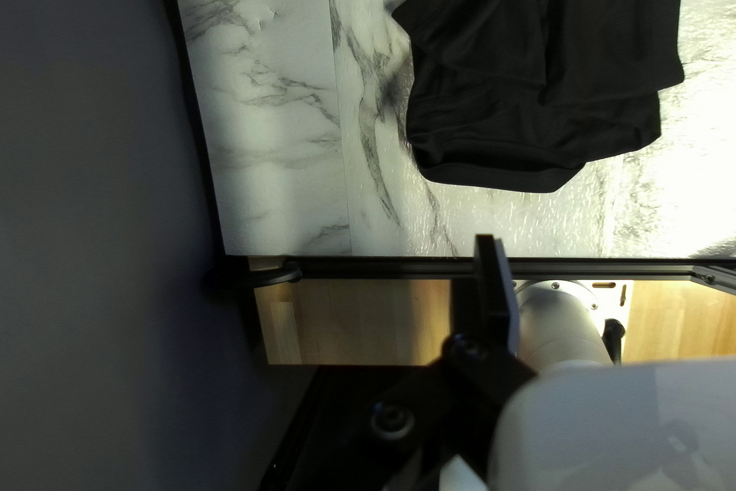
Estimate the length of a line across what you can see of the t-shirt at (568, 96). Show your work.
True size ~ 24.9 cm
Edge pixels: (410, 96), (658, 96)
Size in pixels = 658 - 410 = 248 px
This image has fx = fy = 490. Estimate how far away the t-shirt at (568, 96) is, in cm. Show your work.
Depth = focal length * true size / size in pixels = 490 * 24.9 / 248 = 49.2 cm
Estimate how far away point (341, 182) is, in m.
0.565
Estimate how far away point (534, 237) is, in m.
0.575
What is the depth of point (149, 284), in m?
0.496
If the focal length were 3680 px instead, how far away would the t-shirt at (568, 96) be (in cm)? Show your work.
Depth = focal length * true size / size in pixels = 3680 * 24.9 / 248 = 369.5 cm
